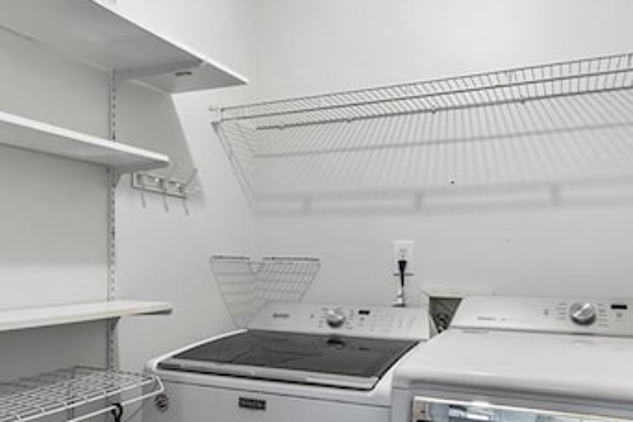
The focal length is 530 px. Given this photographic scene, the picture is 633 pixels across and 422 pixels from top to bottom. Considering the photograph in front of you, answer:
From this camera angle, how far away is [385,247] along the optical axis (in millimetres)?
2124

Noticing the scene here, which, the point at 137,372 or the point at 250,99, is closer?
the point at 137,372

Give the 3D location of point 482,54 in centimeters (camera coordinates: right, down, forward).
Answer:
(63, -58, 206)

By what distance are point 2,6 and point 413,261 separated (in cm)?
151

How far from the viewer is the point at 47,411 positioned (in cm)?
109

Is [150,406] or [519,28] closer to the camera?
[150,406]

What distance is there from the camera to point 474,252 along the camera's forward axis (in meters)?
1.98

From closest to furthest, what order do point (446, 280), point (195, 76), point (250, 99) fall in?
point (195, 76) → point (446, 280) → point (250, 99)

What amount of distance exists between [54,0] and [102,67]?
400 mm

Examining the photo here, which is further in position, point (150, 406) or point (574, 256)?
point (574, 256)

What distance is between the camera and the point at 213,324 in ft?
6.69

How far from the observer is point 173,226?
186cm

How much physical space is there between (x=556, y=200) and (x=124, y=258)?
1.50 m

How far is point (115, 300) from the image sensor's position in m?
1.59

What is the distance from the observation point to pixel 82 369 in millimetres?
1458

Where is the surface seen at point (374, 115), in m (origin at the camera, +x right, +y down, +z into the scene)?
(0.24, -0.37, 2.17)

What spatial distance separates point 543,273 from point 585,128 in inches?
20.7

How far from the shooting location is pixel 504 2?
2.05m

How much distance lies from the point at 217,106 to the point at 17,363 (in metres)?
1.24

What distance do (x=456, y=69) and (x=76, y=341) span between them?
5.42 ft

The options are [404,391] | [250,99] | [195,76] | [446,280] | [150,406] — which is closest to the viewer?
[404,391]

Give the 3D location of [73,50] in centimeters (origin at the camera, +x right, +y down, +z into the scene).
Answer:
(-67, -43, 152)

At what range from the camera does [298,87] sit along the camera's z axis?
2376mm
